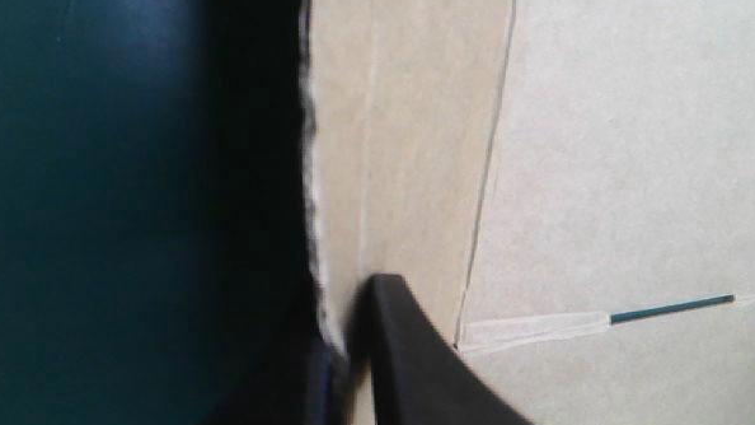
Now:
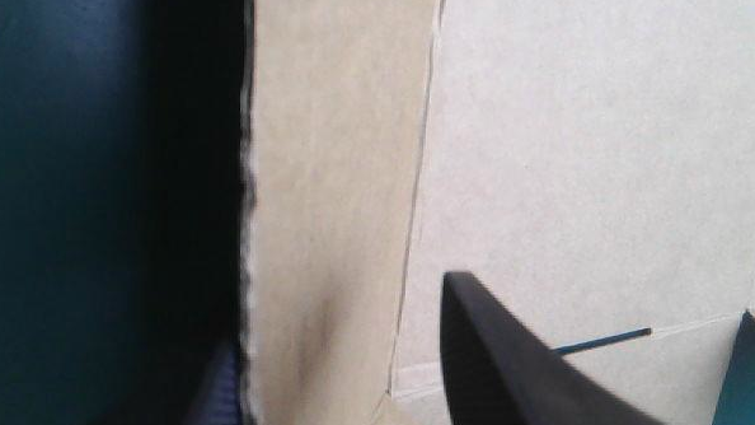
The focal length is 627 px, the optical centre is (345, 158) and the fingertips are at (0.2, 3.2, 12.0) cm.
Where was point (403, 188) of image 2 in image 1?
[476, 139]
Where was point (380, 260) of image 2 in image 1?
[447, 209]
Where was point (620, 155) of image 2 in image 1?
[713, 112]
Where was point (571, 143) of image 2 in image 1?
[660, 97]
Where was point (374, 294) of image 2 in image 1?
[440, 243]
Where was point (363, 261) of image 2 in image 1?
[427, 208]
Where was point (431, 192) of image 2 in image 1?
[508, 145]
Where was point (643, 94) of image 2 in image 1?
[742, 47]
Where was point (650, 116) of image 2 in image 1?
[747, 70]
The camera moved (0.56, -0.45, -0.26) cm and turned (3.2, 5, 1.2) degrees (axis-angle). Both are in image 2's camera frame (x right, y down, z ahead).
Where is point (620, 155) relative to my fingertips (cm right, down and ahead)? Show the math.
Match in image 1: (713, 112)
Lens distortion: small, but the shift is too small to rely on once the turn is undone
Depth ≈ 22.3 cm
Right of the camera = (x − centre x) × depth / focal length = (620 − 345) × 22.3 / 627 = 9.8 cm
Down from the camera = (y − centre y) × depth / focal length = (155 − 158) × 22.3 / 627 = -0.1 cm
Offset = (right, down, depth) − fingertips = (9.8, -0.1, 22.3) − (0.2, 3.2, 12.0) = (9.6, -3.3, 10.3) cm
Would closing now pinch that exact spot? no
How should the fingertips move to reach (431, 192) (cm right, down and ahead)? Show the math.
Match in image 1: (508, 145)
Lens distortion: small
Without the rotation = (508, 145) rotated by (-3.2, -5, -1.2) degrees = (451, 177)
Parallax in x = 451 − 431 = 20 px
Pixels from centre = 451 − 345 = 106 px
Depth = (focal length × move right − pixels from centre × move ahead) / parallax = (627 × 0.56 − 106 × (-0.26)) / 20 = (351.12 − (-27.56)) / 20 = 378.68 / 20 = 18.9 cm
Right of the camera = (x − centre x) × depth / focal length = (431 − 345) × 18.9 / 627 = 2.6 cm
Down from the camera = (y − centre y) × depth / focal length = (192 − 158) × 18.9 / 627 = 1.0 cm
Offset = (right, down, depth) − fingertips = (2.6, 1.0, 18.9) − (0.2, 3.2, 12.0) = (2.4, -2.2, 6.9) cm
Would closing now pinch that exact spot? no
